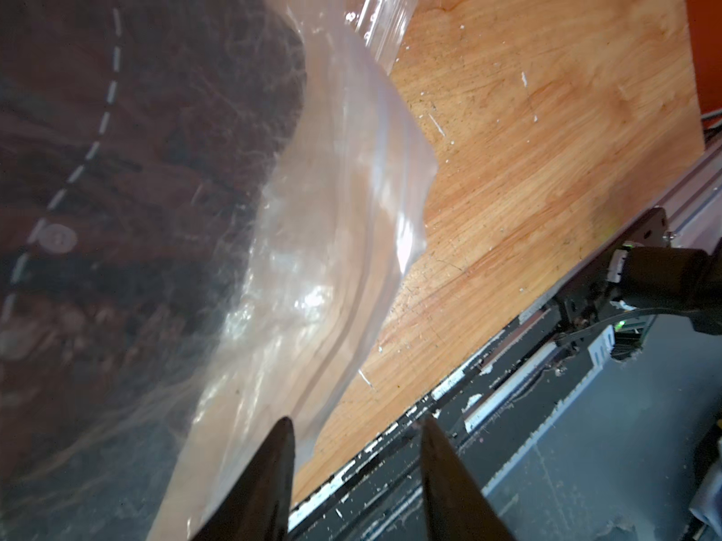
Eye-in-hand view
Q: From where the camera stands, is the spot at pixel (562, 127) or the spot at pixel (598, 346) closer?
A: The spot at pixel (562, 127).
Q: For the log: distance between the spot at pixel (515, 479) and the spot at pixel (479, 477)? A rough figure will do.
A: 52 mm.
Q: Need the closer of the spot at pixel (632, 313) and the spot at pixel (427, 270) to the camera.
A: The spot at pixel (427, 270).
